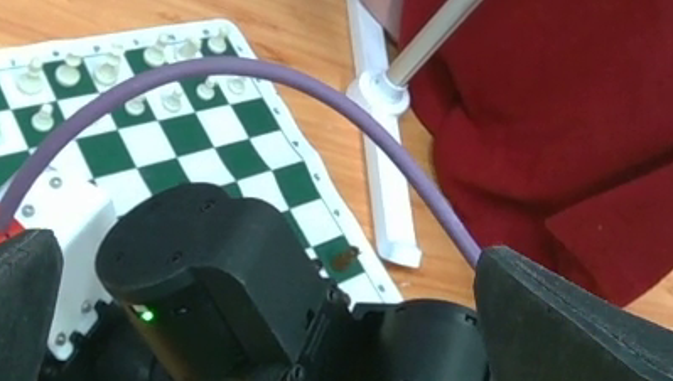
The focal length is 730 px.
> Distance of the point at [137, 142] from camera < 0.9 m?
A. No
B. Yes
B
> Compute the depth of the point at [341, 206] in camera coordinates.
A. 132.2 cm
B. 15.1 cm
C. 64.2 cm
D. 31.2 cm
C
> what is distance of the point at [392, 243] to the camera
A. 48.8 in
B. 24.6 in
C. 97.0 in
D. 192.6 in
B
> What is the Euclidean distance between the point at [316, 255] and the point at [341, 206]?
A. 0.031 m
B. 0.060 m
B
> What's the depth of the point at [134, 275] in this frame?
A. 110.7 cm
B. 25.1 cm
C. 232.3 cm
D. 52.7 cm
B
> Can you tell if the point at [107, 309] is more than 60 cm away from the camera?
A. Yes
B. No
B
